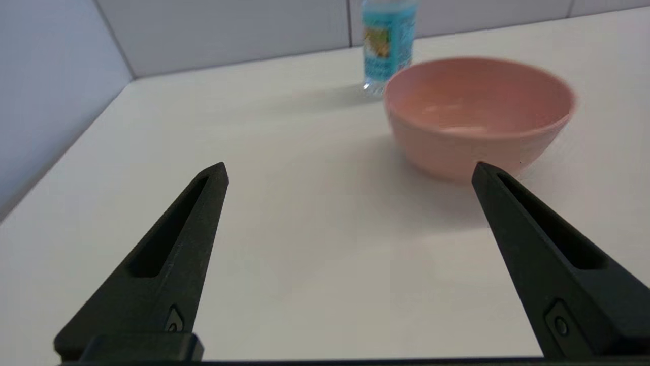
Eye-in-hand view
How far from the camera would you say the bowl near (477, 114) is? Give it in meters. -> about 0.337 m
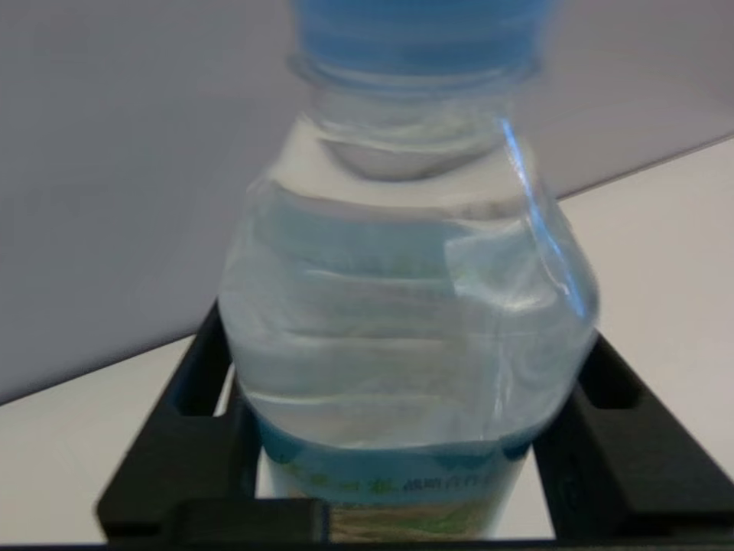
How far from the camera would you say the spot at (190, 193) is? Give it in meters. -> about 0.187 m
